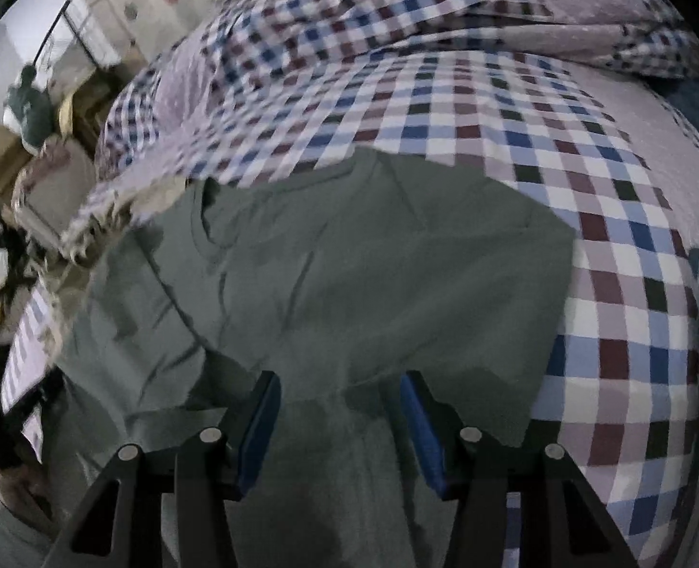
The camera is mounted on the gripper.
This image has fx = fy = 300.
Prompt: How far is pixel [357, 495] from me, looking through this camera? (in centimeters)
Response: 11.1 cm

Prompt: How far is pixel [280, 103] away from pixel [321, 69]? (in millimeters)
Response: 123 mm

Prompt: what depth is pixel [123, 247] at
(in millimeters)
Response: 287 mm

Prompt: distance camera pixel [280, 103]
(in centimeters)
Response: 39.6 cm

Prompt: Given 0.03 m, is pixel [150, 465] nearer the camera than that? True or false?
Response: false

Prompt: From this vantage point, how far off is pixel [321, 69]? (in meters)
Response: 0.430 m

